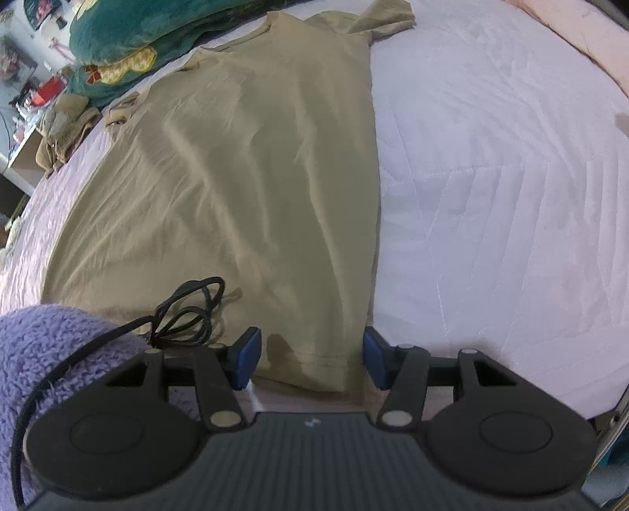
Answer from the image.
Input: Find a green pillow and give the pixel.
Output: (130, 43)
